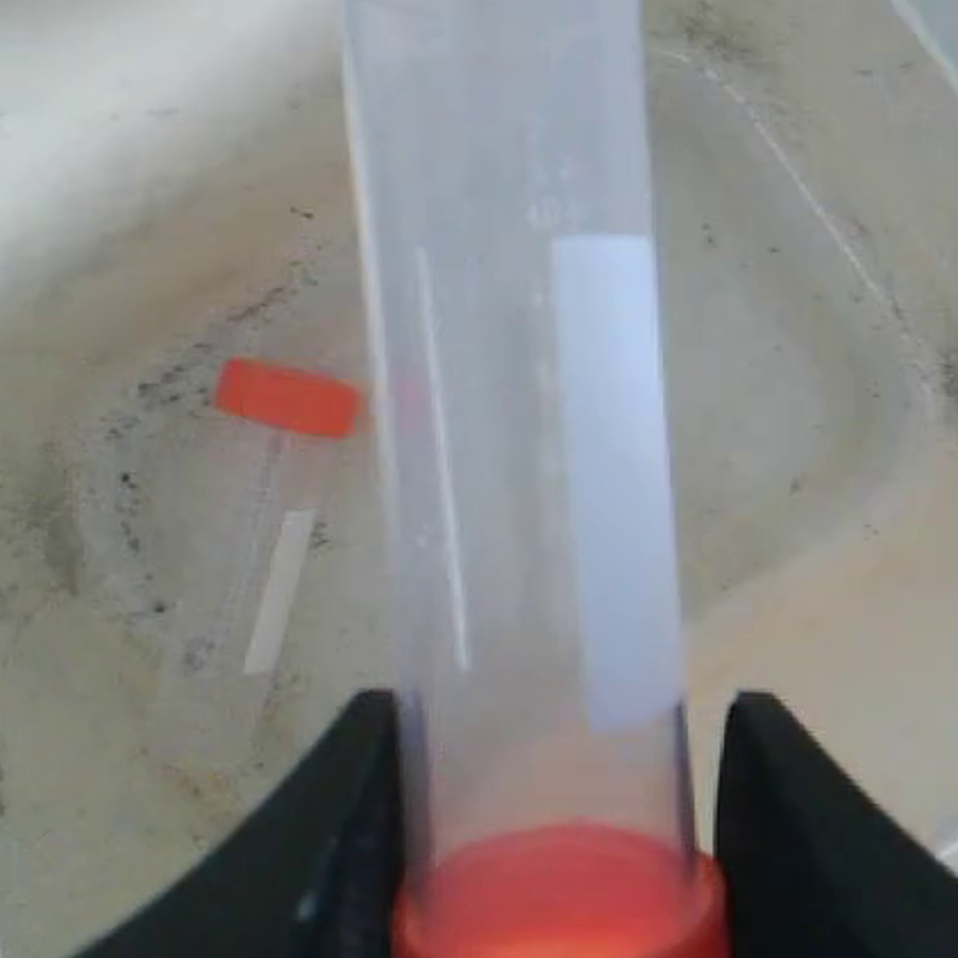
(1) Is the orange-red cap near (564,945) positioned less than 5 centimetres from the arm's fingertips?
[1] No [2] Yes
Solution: 2
